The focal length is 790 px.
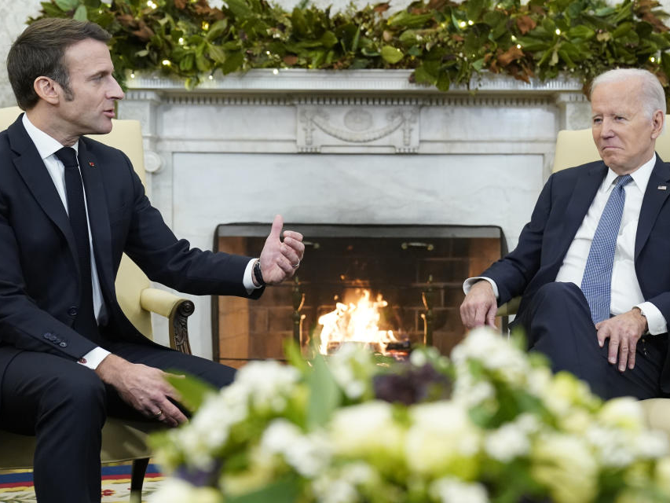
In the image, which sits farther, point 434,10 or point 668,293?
point 434,10

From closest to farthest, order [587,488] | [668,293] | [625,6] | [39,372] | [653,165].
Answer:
[587,488]
[39,372]
[668,293]
[653,165]
[625,6]

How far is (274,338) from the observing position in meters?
3.82

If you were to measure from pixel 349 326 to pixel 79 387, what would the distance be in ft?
7.33

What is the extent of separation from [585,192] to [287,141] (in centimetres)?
171

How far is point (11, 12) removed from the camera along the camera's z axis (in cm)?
355

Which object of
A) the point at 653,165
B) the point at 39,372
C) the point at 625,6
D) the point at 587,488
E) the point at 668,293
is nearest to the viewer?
the point at 587,488

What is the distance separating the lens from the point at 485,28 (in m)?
3.23

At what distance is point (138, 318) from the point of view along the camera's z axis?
7.59ft

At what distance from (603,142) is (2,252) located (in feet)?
5.14

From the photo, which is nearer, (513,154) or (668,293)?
(668,293)

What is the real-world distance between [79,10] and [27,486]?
1.90 metres

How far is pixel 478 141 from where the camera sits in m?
3.62

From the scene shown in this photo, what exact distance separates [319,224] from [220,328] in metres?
0.70

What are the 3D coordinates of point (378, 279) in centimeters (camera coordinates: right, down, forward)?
(21, 13, 373)

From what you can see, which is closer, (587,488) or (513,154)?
(587,488)

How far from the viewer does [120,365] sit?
5.37 feet

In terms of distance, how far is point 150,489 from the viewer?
2.40 m

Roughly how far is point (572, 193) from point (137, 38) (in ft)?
6.49

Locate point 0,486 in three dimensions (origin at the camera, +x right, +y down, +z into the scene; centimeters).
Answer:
(-105, 74, 250)

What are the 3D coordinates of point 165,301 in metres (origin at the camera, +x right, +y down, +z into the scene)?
(-0.46, 0.13, 2.15)

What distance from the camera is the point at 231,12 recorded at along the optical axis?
10.7 feet

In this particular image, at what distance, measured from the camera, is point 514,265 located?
2.27m
